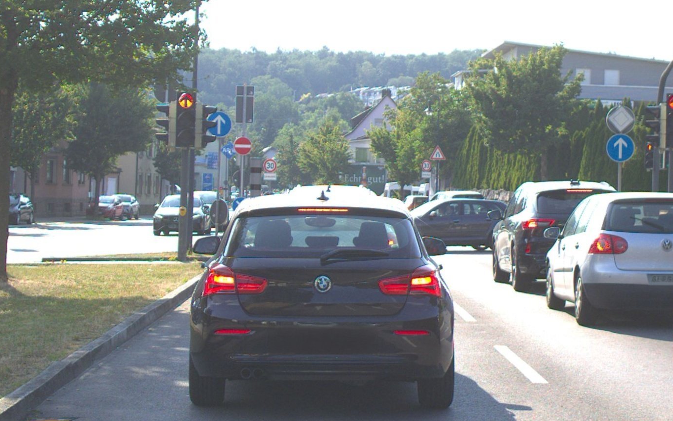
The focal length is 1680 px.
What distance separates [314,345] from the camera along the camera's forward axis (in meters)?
10.5

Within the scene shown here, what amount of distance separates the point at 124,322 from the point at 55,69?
18.1ft

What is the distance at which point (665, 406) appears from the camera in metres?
11.8

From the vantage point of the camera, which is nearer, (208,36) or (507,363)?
(507,363)

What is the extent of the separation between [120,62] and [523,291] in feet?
23.3

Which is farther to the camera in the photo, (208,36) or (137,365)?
(208,36)

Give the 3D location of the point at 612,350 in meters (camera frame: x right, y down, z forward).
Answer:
(2.60, 1.31, 15.82)

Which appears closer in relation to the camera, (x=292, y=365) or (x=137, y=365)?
(x=292, y=365)

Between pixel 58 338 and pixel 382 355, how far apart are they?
16.8 feet

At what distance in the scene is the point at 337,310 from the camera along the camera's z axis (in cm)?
1052

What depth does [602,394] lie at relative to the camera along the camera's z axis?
1250cm

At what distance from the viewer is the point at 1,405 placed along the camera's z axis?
10.5 metres

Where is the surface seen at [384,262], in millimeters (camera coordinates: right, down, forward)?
(302, 325, 10628)

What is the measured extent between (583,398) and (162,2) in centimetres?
1186

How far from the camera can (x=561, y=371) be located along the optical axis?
14.1 m

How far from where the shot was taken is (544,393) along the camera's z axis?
12557mm

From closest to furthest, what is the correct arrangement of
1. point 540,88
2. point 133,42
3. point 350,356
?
point 350,356, point 133,42, point 540,88

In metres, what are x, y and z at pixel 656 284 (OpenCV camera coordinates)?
(3.37, 0.77, 17.71)

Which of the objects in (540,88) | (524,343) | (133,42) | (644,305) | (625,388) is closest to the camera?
(625,388)

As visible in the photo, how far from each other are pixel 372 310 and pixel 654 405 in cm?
245

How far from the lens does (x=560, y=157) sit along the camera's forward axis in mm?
68632

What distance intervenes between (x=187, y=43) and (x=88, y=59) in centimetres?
140

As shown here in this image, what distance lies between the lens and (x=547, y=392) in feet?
41.1
